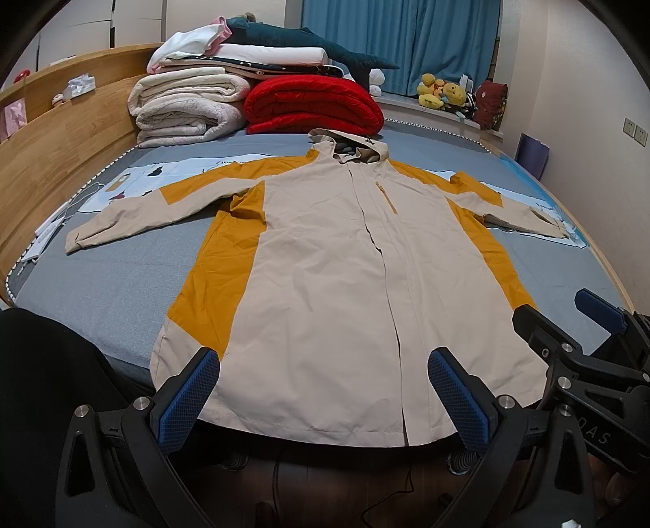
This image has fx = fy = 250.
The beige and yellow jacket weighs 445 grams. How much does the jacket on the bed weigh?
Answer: The jacket weighs 445 grams.
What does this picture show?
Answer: A beige and mustard-yellow jacket is spread out on a bed with folded bedding and plush toys behind it, and black gripper jaws with blue pads are in the foreground.
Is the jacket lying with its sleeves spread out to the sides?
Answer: Yes, both sleeves are spread out.
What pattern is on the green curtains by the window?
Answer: The curtains are blue, not green, and look plain.
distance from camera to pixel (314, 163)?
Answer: 60.9 cm
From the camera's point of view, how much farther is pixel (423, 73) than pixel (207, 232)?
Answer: 96.8 cm
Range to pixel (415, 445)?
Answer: 21.1 cm
